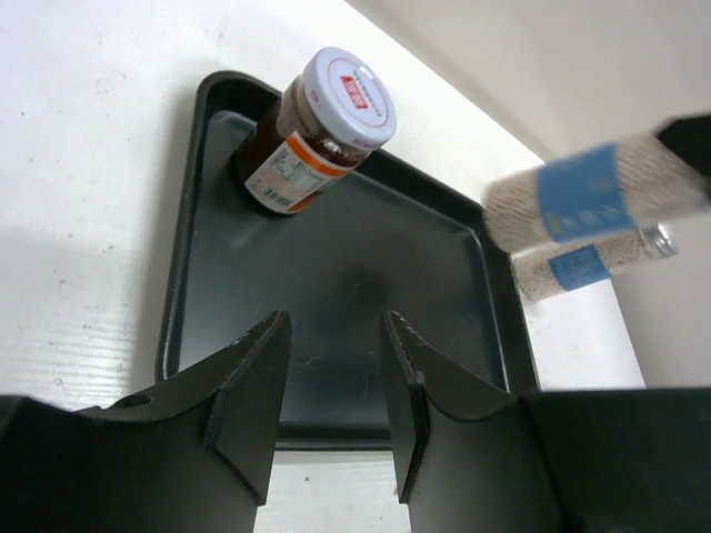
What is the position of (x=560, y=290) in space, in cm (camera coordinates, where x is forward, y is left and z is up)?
(47.9, -23.7, -2.0)

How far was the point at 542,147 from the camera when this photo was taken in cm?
73.0

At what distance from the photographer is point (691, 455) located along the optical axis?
30 millimetres

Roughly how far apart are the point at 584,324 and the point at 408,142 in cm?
36.2

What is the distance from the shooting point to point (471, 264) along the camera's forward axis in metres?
0.445

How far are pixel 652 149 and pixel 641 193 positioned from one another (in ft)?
0.084

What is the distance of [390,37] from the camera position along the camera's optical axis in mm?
529

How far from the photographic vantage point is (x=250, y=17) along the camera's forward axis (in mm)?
359

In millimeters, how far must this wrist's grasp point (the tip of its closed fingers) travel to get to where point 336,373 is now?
141

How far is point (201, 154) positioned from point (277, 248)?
0.244 ft

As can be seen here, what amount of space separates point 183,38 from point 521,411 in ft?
1.130

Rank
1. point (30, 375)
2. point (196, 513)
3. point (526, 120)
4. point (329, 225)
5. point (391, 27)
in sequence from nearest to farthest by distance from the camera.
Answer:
point (196, 513) → point (30, 375) → point (329, 225) → point (391, 27) → point (526, 120)

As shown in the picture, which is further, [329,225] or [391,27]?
[391,27]

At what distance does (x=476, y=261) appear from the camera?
0.455m

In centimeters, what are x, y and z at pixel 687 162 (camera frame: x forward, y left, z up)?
(23.6, -18.7, 6.1)

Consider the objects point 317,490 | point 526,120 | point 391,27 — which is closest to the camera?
point 317,490

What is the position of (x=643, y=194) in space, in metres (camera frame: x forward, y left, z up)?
(0.253, -0.175, 0.046)

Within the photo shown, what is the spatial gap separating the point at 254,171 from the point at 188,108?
6.7 centimetres

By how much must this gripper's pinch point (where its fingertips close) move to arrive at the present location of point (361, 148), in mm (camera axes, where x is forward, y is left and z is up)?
(91, -13, 86)

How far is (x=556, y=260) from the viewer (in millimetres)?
470

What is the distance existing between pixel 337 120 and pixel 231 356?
6.29 inches

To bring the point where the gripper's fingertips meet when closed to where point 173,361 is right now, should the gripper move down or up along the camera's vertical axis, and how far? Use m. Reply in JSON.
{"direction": "down", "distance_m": 0.027}

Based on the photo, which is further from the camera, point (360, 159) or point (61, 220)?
point (360, 159)

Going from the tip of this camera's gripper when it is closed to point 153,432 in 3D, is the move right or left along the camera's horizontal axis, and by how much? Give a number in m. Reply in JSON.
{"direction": "left", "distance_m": 0.017}

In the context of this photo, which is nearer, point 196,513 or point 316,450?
point 196,513

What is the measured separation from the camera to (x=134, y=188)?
0.238 m

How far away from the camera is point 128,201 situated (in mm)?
233
